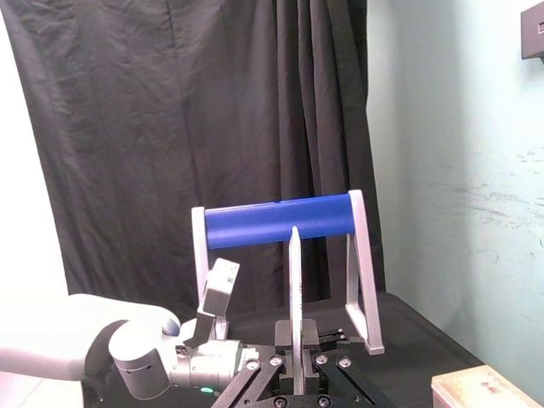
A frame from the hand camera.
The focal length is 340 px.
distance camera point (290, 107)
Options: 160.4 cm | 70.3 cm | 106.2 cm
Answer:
106.2 cm
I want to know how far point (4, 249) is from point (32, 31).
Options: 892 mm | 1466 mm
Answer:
892 mm
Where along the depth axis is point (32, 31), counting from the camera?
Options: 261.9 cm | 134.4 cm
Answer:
134.4 cm
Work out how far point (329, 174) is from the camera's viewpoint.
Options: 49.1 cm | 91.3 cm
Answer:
91.3 cm
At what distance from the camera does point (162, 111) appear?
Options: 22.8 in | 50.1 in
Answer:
50.1 in
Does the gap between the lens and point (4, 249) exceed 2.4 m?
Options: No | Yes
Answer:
No
